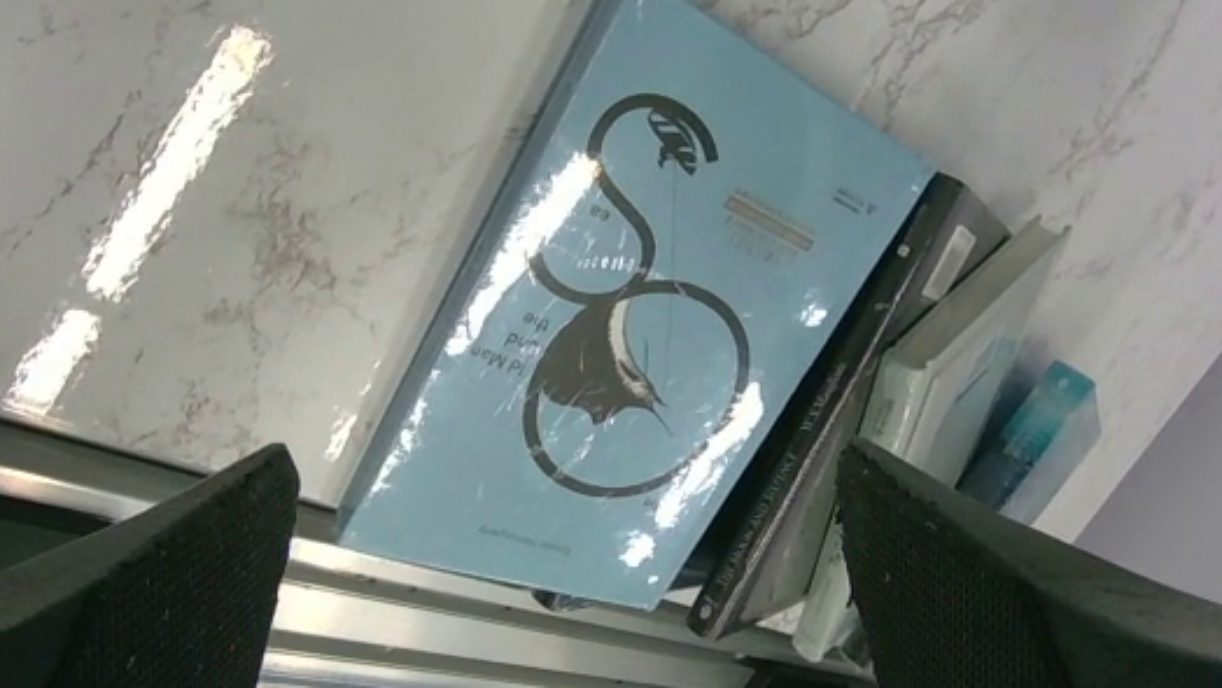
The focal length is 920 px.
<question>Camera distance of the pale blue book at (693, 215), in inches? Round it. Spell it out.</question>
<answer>twelve inches</answer>
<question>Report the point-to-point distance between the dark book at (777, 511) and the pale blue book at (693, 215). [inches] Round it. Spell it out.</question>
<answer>six inches</answer>
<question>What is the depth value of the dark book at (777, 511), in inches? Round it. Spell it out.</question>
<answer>fifteen inches</answer>
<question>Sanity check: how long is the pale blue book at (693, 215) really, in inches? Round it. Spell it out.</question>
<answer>eight inches</answer>
